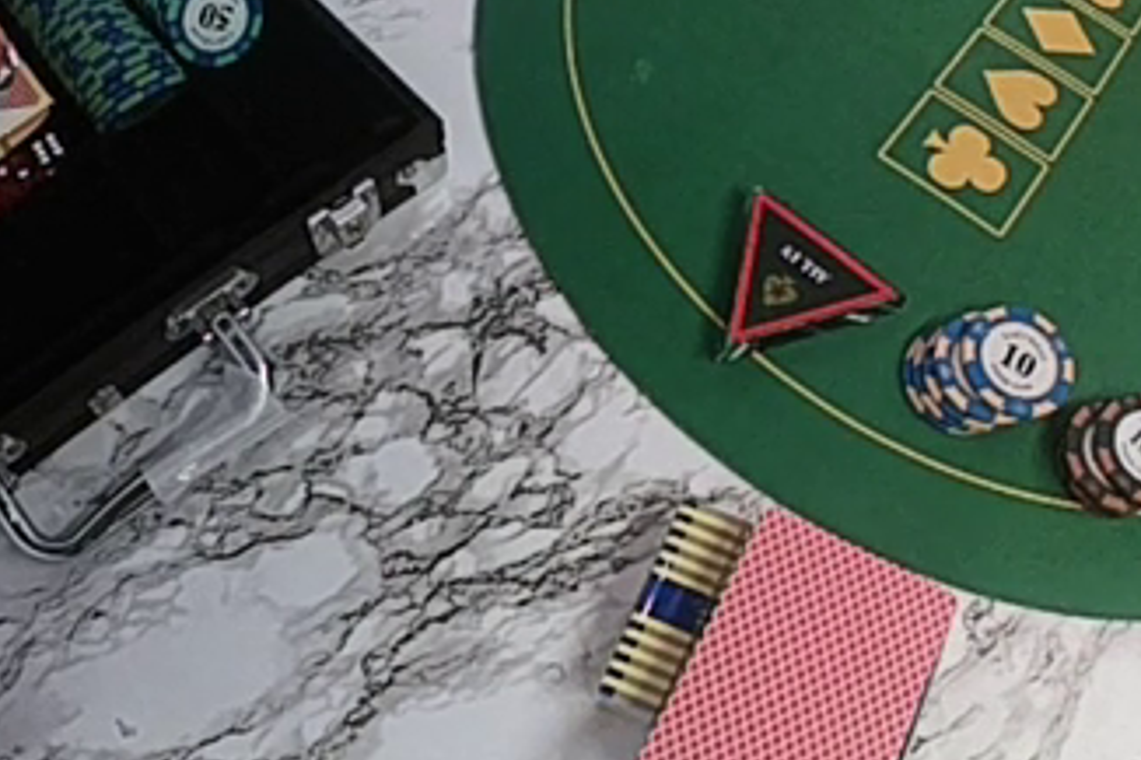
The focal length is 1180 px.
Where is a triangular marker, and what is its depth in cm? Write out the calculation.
Location: (803, 281)
Endpoints: (742, 272), (900, 303)
Span in the image = √((900 - 742)² + (303 - 272)²) = 161 px
True span ≈ 5.5 cm
Distance from the camera = focal length × true span / span in the image = 1180 × 5.5 / 161 = 40.3 cm
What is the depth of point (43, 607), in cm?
36.8
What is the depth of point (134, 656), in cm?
35.9
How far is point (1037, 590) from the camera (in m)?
0.34
